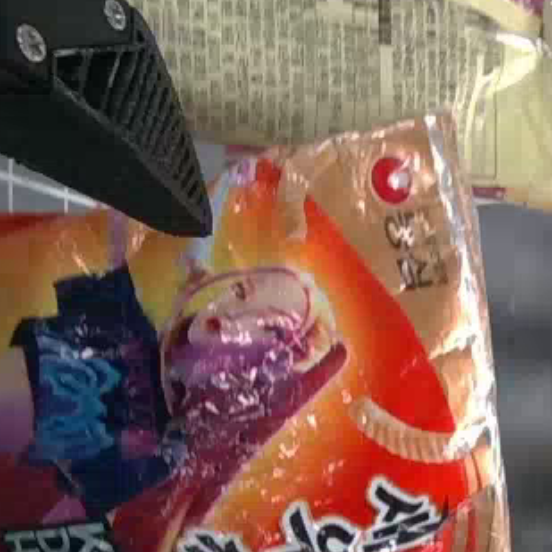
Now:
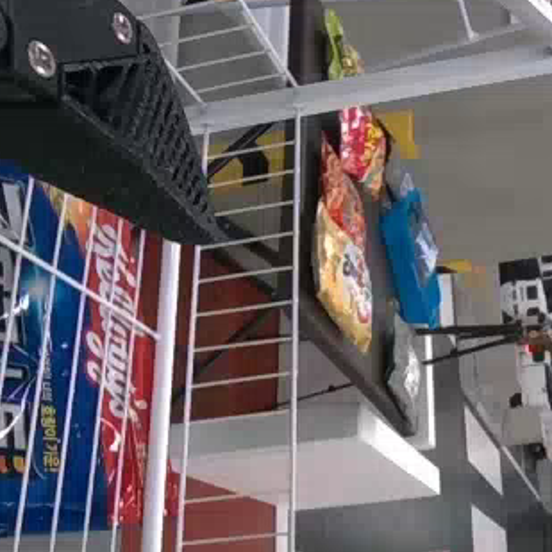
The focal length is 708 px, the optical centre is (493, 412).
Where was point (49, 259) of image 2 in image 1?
out of view
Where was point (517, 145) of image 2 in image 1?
out of view
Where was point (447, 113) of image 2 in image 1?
out of view
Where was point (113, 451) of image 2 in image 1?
out of view
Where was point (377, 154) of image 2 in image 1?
out of view
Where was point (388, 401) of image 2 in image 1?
hidden
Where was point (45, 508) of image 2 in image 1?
out of view
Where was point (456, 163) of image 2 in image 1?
out of view
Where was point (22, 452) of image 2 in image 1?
out of view
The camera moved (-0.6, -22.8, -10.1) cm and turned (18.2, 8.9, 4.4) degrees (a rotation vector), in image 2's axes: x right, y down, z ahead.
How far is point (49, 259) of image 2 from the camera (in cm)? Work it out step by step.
Same point in image 1: out of view, so can't triangulate
Depth ≈ 42.1 cm
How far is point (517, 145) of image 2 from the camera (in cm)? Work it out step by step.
Same point in image 1: out of view, so can't triangulate
Depth ≈ 206.6 cm
